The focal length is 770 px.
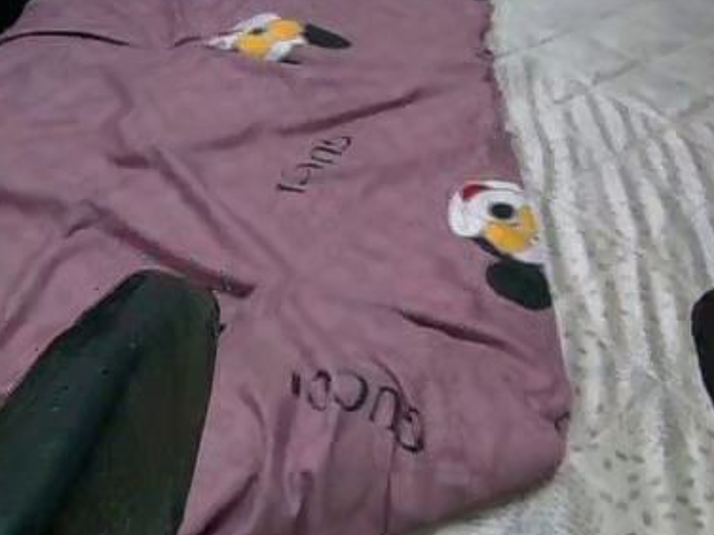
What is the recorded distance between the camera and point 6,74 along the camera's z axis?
697 millimetres

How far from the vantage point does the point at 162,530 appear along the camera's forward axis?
84mm

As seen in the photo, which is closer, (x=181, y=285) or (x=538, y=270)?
(x=181, y=285)

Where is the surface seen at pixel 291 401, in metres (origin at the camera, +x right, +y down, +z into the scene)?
(-0.032, 0.067, 0.393)

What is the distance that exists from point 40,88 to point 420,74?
335mm

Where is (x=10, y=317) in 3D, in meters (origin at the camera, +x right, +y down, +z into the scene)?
(-0.210, 0.031, 0.487)

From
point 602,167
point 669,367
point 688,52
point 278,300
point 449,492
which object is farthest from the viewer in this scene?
point 688,52

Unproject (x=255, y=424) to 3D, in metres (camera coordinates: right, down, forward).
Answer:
(-0.048, 0.076, 0.380)

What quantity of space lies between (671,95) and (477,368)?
0.480 metres

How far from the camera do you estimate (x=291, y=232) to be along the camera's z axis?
0.561 meters

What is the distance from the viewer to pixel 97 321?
0.081 meters

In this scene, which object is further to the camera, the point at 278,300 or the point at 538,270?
the point at 538,270

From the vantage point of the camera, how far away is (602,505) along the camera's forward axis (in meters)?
0.446

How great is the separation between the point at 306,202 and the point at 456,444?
0.243 meters

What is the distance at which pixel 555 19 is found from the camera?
885mm

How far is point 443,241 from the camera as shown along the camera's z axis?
1.846 feet

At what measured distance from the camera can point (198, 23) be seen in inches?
30.68

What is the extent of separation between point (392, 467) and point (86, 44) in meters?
0.536

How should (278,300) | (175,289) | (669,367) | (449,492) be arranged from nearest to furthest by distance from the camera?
(175,289) < (449,492) < (278,300) < (669,367)

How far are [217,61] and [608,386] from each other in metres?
0.453

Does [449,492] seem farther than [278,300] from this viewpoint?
No

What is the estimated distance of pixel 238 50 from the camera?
2.411 ft

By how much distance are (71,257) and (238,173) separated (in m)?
0.141
